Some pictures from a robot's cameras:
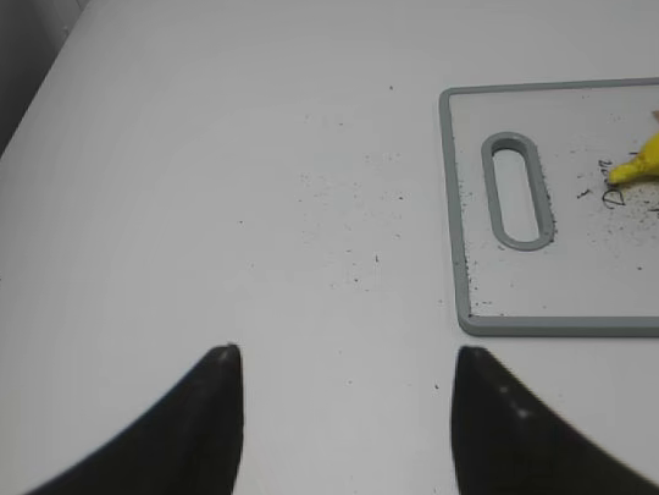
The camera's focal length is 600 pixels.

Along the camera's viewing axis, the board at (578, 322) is 14.1 in out.
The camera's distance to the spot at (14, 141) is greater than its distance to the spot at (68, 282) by 4.0 in.
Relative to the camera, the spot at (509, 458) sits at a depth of 3.4 in.
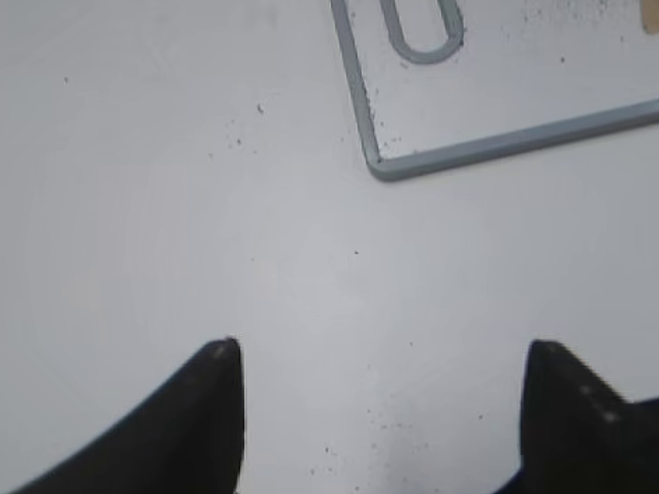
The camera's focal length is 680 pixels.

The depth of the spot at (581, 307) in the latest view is 12.7 in.
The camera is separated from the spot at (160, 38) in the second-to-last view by 23.6 in.
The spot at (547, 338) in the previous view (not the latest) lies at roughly 14.2 in from the camera.
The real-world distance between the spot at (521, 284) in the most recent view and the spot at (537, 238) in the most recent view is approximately 1.0 in.
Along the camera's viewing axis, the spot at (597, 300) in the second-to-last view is 14.5 in out.
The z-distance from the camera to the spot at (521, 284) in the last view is 13.0 in.
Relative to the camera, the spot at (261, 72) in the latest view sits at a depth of 15.0 in.
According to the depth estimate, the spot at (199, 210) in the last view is 14.2 in from the camera.
